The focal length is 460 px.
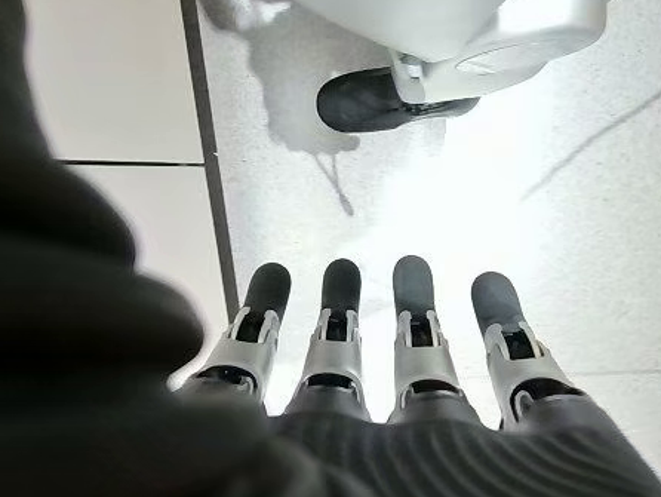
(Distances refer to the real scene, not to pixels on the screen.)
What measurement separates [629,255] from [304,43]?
459 mm

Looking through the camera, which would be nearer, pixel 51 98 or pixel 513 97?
pixel 51 98

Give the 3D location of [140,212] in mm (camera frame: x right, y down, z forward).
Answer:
(-146, -28, 367)

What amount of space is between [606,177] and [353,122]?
0.303m

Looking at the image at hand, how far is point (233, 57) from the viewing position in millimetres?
558

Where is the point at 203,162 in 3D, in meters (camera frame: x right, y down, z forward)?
(-0.131, -0.090, 0.492)

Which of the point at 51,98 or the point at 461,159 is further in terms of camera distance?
the point at 461,159

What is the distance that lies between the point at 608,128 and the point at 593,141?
0.81 inches

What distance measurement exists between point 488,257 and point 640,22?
300 millimetres

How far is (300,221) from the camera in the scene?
584 millimetres

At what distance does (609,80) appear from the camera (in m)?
0.531

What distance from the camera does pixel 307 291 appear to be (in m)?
0.596

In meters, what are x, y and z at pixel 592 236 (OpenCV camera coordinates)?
(0.314, -0.015, 0.563)

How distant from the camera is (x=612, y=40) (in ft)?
1.716

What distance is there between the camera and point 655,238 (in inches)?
21.91

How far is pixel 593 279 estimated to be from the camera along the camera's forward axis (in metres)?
0.572

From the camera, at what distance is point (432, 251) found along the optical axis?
1.910 feet

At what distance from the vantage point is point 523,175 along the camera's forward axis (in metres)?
0.557

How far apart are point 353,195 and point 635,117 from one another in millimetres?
329

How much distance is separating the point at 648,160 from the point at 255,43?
47.3 cm
